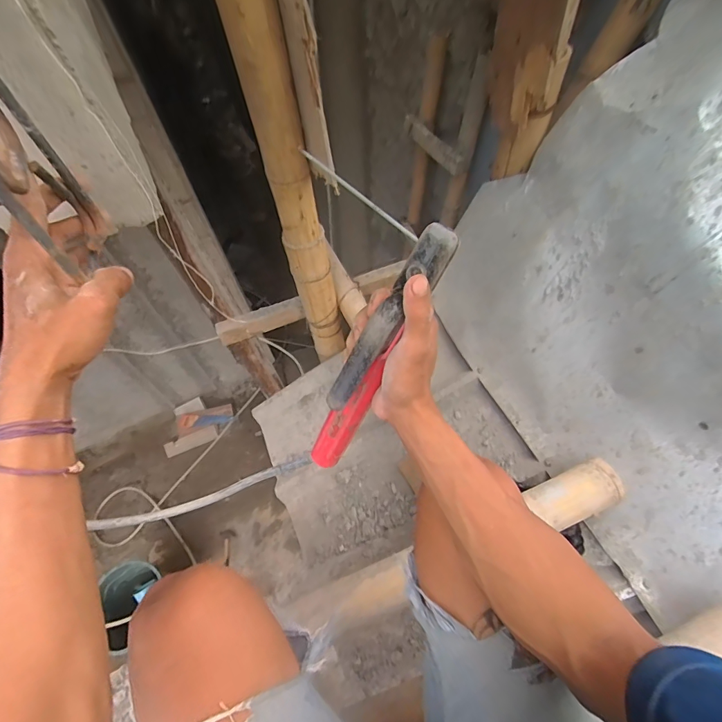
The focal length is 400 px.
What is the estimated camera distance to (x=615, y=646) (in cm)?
29.0

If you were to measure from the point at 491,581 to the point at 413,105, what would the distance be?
201.9 cm

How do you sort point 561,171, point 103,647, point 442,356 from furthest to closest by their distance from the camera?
1. point 442,356
2. point 561,171
3. point 103,647

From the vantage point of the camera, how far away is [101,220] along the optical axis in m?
0.32

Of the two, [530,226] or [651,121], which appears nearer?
[651,121]

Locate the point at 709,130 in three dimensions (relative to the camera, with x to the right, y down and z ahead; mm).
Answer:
(542, -358, 617)

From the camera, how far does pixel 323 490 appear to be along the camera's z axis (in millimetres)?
1110

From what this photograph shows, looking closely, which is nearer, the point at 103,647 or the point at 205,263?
the point at 103,647

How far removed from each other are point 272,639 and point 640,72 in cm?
102.5

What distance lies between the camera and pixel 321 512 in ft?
3.58

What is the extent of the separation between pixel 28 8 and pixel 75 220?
5.10 inches

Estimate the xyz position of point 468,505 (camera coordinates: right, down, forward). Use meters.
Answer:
(0.090, 0.121, 0.330)

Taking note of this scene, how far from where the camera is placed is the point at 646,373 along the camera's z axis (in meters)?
0.74

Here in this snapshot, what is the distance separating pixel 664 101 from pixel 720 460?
619mm

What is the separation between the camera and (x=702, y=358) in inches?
26.21

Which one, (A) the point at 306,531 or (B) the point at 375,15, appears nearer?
(A) the point at 306,531

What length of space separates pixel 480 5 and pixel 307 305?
43.88 inches

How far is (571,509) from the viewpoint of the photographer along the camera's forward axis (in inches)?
28.14

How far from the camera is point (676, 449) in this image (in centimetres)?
73.4

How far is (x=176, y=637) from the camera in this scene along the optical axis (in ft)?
1.14

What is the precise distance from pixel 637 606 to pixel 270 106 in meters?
1.09

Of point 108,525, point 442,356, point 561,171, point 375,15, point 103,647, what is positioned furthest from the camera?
point 375,15

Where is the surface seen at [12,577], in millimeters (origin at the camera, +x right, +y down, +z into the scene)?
(-202, 125, 230)
